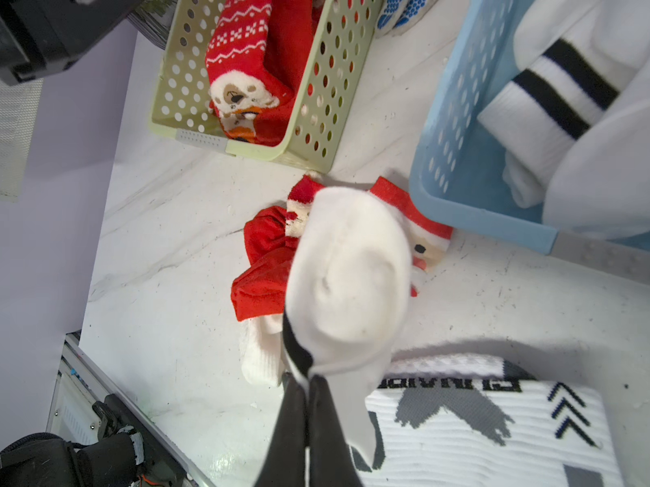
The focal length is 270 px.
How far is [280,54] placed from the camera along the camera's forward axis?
23.6 cm

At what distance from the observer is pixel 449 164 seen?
190 millimetres

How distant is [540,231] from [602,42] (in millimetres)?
108

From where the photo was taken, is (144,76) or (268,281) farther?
(144,76)

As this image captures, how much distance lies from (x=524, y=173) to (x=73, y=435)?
0.731 metres

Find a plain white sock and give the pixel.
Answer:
(345,274)

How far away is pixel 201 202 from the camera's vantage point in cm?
35.8

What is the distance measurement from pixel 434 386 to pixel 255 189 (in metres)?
0.248

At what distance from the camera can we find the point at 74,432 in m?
0.458

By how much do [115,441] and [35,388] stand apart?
33.6cm

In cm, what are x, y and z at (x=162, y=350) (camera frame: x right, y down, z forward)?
(-22.8, 13.9, 36.8)

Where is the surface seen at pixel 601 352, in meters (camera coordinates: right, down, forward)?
(0.162, 0.060, 0.176)

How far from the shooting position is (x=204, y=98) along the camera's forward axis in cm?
33.1

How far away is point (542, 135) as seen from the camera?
16.6 cm

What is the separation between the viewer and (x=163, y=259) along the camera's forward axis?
0.387 metres

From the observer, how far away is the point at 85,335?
0.481 meters

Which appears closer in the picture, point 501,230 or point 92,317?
point 501,230

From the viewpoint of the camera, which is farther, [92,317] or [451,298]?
[92,317]
